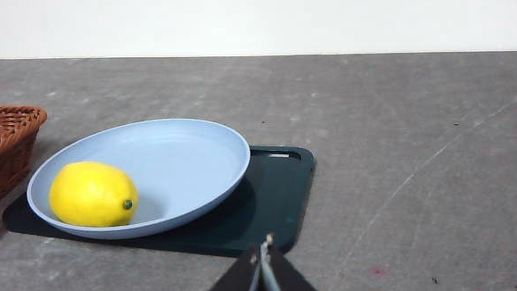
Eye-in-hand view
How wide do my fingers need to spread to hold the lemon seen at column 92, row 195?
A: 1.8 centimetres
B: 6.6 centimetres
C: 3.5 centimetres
B
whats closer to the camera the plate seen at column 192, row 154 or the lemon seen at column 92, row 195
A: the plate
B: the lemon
B
